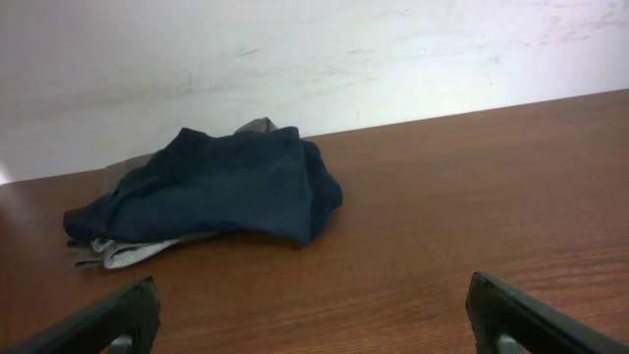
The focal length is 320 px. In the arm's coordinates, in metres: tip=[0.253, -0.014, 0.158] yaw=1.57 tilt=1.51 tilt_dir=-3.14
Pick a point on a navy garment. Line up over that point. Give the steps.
Navy garment: pixel (246, 181)
Spot straight below the gripper: below the picture
Offset right in the picture: about -0.101 m
Offset up in the picture: about 0.283 m
Picture right, in the arm's axes = (cos(yaw), sin(yaw)) = (cos(1.57), sin(1.57)) = (0.001, 1.000)
Picture up, in the arm's axes = (-sin(yaw), cos(yaw)) = (-1.000, 0.001)
Move = offset right * picture right + offset up * picture up = -0.101 * (0.001, 1.000) + 0.283 * (-1.000, 0.001) = (-0.283, -0.101) m
Target = tip + move = (0.253, -0.014) + (-0.283, -0.101) = (-0.030, -0.115) m
Distance to move = sqrt((-0.283)^2 + (-0.101)^2) = 0.300 m
Lined up before moving (within 0.02 m)? 0.300 >= 0.02, so no
